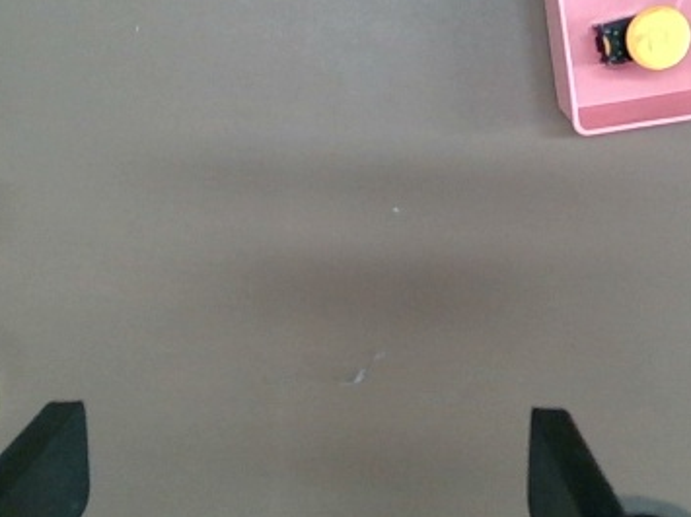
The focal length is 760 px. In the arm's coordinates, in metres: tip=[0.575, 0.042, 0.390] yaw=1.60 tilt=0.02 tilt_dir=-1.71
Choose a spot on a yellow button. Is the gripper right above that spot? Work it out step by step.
Yellow button: pixel (660, 34)
Spot straight below the gripper: (358, 173)
Offset right in the picture: about 0.189 m
Offset up in the picture: about 0.096 m
Picture right, in the arm's axes = (cos(yaw), sin(yaw)) = (cos(1.60), sin(1.60)) = (-0.029, 1.000)
Picture up, in the arm's axes = (-sin(yaw), cos(yaw)) = (-1.000, -0.029)
Move = offset right * picture right + offset up * picture up = 0.189 * (-0.029, 1.000) + 0.096 * (-1.000, -0.029) = (-0.101, 0.186) m
Goal = tip + move = (0.575, 0.042) + (-0.101, 0.186) = (0.474, 0.228) m
Length of the move = sqrt((-0.101)^2 + 0.186^2) = 0.212 m
Lined up (within 0.02 m)? 0.212 >= 0.02, so no
